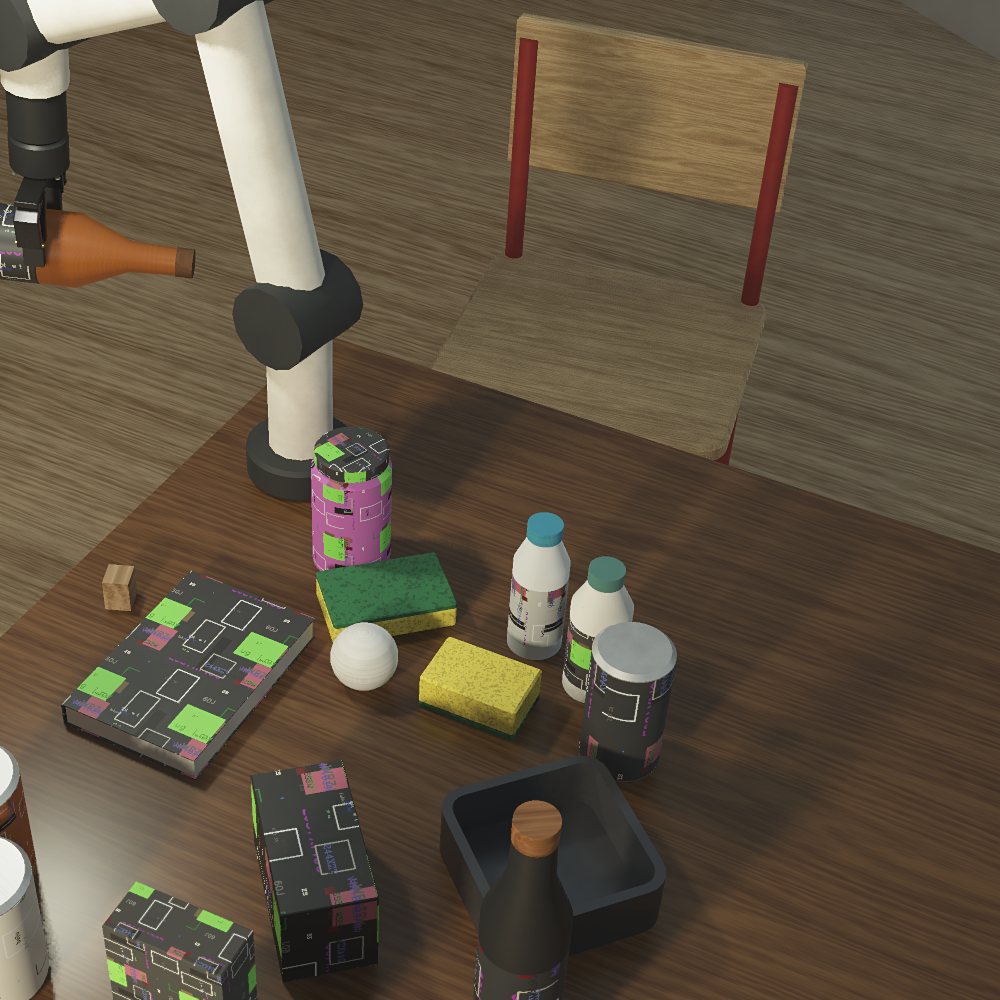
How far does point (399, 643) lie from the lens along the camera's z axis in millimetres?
1442

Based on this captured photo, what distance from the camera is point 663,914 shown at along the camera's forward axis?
1.236 m

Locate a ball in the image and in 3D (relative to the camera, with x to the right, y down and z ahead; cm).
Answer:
[364, 656], at (-11.1, 12.8, 135.9)

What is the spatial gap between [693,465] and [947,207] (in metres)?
2.369

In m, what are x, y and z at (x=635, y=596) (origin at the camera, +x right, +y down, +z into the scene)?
(0.123, 0.088, 1.507)

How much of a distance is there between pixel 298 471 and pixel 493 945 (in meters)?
0.629

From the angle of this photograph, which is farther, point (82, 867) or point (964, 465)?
point (964, 465)

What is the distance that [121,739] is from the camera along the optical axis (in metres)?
1.328

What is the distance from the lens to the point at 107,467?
9.459 ft

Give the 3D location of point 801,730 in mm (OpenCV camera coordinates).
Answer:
(253, 193, 1390)

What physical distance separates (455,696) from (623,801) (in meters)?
0.178

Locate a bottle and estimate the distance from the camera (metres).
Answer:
(539,590), 1.385 metres

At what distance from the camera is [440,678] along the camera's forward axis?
1363 mm

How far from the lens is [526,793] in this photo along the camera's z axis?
128.1 cm

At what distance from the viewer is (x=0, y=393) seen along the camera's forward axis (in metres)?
3.031

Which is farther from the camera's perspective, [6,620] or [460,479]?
[6,620]

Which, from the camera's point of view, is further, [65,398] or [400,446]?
[65,398]

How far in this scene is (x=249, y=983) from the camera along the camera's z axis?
1000mm

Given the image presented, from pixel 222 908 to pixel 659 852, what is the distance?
335 mm
